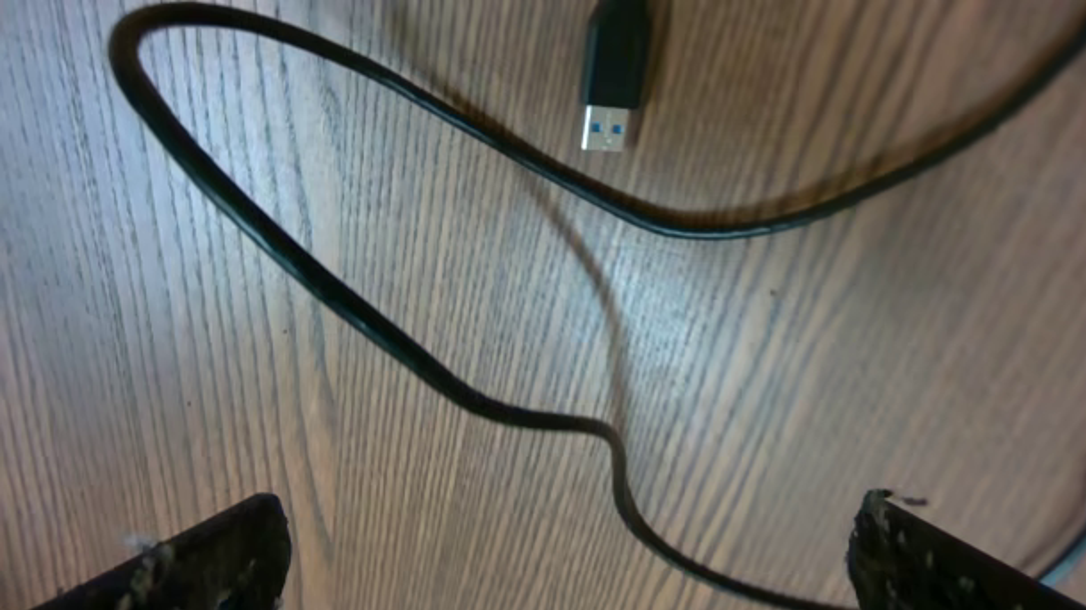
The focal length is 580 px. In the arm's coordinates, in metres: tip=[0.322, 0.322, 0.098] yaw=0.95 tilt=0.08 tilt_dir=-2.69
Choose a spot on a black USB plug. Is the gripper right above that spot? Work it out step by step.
Black USB plug: at (612, 109)
Spot straight below the gripper: (592, 295)
Offset right in the image: about 0.005 m
Offset up in the image: about 0.059 m
Image right, in the arm's axes = (cos(yaw), sin(yaw)) = (cos(0.95), sin(0.95)) = (0.582, 0.813)
Image up, in the arm's axes = (-sin(yaw), cos(yaw)) = (-0.813, 0.582)
Move = offset right * image right + offset up * image up = 0.005 * (0.582, 0.813) + 0.059 * (-0.813, 0.582) = (-0.045, 0.038) m
New position = tip + move = (0.322, 0.322) + (-0.045, 0.038) = (0.277, 0.360) m
Distance to move = sqrt((-0.045)^2 + 0.038^2) = 0.059 m
Lined up (within 0.02 m)? 0.059 >= 0.02, so no
